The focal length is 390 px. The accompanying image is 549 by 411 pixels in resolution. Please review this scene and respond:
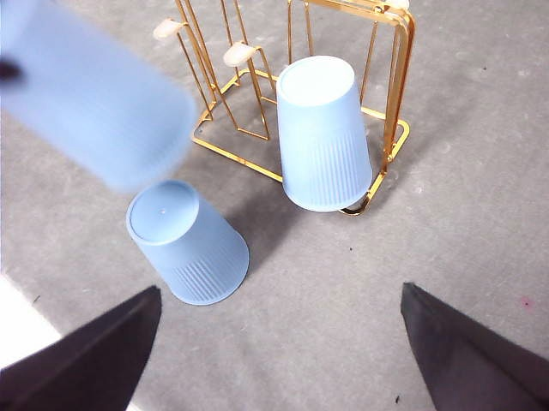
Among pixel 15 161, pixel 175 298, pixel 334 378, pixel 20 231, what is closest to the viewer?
pixel 334 378

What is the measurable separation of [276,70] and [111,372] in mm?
459

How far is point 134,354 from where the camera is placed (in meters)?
0.103

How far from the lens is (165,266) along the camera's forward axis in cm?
30.3

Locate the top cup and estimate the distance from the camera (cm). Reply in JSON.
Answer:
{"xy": [324, 132], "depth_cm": 27.8}

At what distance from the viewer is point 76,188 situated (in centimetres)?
45.0

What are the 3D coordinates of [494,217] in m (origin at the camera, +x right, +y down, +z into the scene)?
(0.195, 0.013, 0.356)

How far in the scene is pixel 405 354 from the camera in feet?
1.022

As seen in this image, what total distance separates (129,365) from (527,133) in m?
0.427

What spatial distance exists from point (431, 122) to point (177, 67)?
0.338 metres

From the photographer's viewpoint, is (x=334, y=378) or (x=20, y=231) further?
(x=20, y=231)

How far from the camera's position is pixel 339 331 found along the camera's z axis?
1.076 feet

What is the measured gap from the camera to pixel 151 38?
0.570 metres

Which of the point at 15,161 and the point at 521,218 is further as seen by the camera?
the point at 15,161

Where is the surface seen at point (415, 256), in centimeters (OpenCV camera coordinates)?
(12.1, 4.7, 35.0)

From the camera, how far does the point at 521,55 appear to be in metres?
0.447

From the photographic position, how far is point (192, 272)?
311 mm

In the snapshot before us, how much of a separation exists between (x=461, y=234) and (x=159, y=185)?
0.268 m

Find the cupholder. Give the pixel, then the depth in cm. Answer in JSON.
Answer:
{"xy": [240, 161], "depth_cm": 43.3}

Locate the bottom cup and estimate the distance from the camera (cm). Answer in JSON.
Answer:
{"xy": [188, 242], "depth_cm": 28.5}
